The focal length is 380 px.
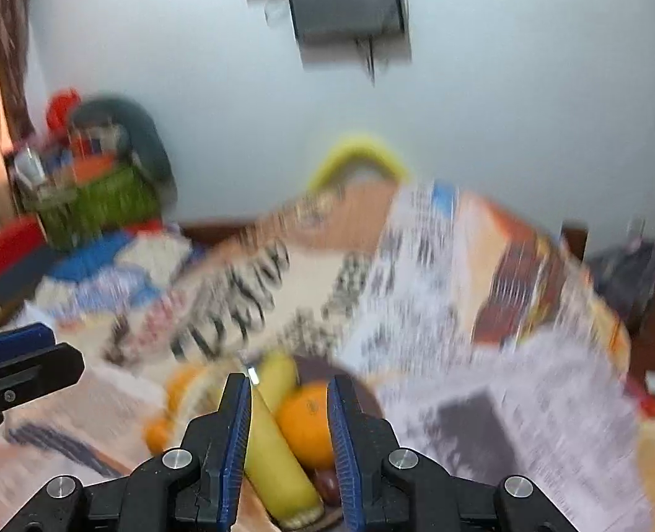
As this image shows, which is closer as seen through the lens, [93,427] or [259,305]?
[93,427]

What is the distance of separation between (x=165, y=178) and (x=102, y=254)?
0.77 m

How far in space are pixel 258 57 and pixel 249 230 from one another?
98.0cm

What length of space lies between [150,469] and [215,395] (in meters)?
0.22

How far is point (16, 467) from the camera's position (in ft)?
0.80

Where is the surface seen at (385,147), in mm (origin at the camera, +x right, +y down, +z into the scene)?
(233, -468, 1455)

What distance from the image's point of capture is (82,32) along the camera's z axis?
140.1 cm

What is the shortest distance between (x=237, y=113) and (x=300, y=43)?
1.333 ft

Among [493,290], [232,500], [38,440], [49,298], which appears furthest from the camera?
[49,298]

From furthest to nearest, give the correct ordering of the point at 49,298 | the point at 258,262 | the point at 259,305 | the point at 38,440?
the point at 49,298 → the point at 258,262 → the point at 259,305 → the point at 38,440

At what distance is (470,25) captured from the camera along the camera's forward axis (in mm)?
1128

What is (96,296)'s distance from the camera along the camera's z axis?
85.7 centimetres

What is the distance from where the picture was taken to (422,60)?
1.25 metres

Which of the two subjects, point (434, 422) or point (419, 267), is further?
point (419, 267)

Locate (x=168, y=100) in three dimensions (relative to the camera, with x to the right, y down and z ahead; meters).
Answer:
(-0.698, -0.770, 1.528)

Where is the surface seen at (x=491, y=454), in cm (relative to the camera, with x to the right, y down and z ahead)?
(13.8, 14.9, 26.5)

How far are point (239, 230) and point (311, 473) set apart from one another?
2.757 feet

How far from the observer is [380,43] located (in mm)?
1251

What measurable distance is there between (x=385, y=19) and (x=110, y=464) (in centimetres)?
141.3

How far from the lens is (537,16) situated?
1.03 m

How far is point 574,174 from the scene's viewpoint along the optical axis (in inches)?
51.02

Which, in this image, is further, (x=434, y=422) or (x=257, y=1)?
(x=257, y=1)

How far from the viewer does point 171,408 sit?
28.5 centimetres
